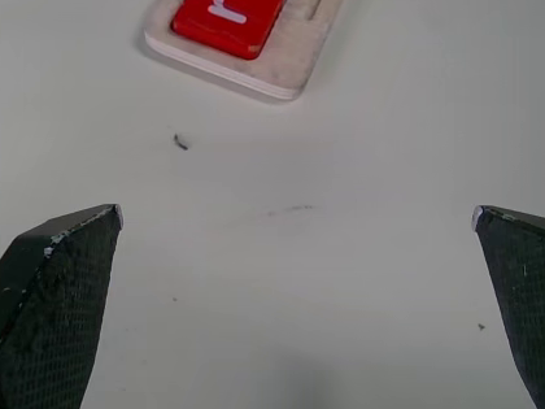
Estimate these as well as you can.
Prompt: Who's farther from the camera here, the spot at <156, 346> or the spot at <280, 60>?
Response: spot at <280, 60>

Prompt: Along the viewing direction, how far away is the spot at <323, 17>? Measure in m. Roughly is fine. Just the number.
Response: 0.18

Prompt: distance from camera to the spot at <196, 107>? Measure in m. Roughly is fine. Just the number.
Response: 0.16

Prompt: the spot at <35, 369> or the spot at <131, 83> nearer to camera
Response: spot at <35, 369>

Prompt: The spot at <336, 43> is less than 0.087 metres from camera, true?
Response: no

